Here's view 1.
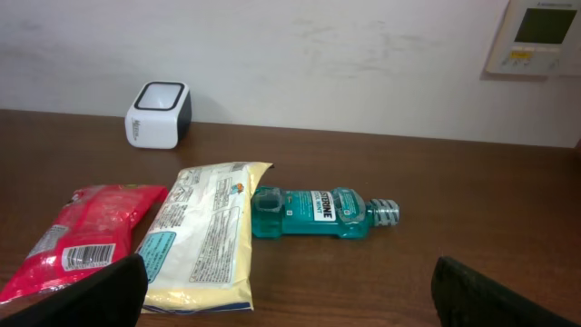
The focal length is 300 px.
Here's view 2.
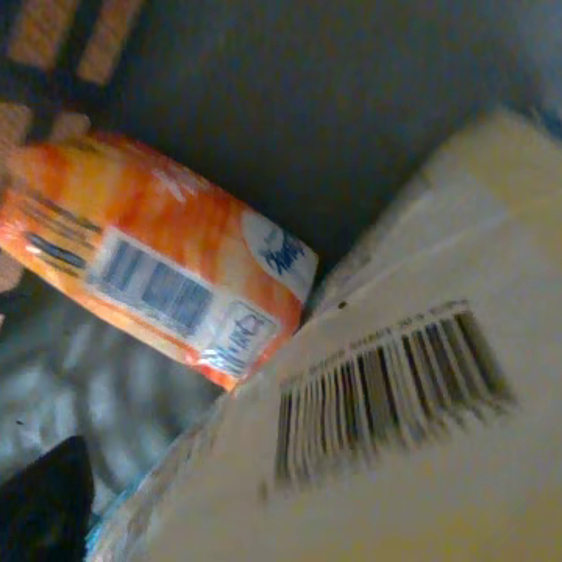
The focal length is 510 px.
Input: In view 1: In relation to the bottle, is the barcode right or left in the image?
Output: left
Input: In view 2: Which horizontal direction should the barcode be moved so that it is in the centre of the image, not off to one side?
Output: right
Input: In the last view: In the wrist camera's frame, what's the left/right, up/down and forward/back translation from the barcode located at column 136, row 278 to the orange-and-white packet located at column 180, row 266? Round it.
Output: right: 1 centimetre, up: 0 centimetres, back: 0 centimetres
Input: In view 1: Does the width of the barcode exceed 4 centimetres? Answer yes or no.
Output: no
